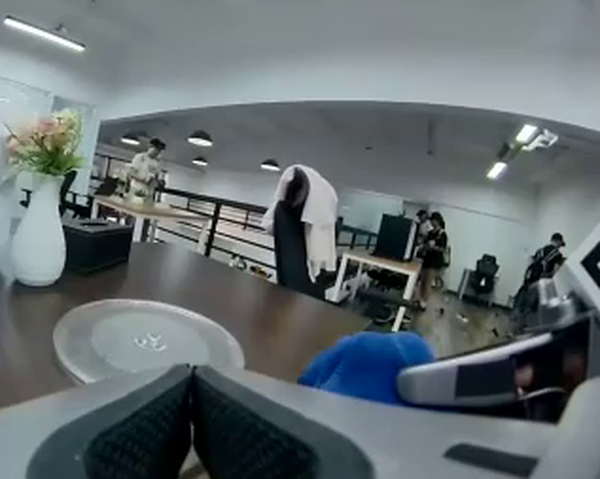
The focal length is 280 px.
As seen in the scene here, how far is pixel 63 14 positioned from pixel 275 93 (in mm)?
3888

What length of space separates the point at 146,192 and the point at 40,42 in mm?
3598

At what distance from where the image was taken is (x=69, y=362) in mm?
227

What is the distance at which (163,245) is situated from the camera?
3.247 ft

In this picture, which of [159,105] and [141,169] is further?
[159,105]

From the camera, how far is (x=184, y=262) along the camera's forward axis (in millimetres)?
835

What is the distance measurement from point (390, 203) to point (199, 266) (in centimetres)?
487.9

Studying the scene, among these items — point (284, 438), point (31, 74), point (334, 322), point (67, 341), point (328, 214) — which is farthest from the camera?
point (31, 74)

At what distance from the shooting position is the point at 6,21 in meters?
1.82

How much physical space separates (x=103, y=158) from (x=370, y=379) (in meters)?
6.03

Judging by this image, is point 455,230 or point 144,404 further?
point 455,230

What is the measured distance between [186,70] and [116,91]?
6.366 ft

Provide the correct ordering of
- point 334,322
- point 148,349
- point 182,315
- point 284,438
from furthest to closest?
point 334,322
point 182,315
point 148,349
point 284,438

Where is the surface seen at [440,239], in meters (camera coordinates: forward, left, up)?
(4.912, -2.323, -0.013)

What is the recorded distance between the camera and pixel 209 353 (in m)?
0.37

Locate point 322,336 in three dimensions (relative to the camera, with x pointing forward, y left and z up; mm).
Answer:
(579, -51, -190)

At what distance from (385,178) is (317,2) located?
309.3 centimetres

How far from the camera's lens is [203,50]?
341.0cm

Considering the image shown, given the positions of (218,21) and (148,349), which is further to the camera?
(218,21)

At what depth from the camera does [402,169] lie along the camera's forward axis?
5.08 m

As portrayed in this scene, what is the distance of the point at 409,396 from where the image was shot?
0.19m

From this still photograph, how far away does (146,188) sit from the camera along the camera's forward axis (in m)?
3.08

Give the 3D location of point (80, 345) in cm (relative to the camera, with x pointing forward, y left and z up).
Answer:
(26.2, 25.1, -13.6)
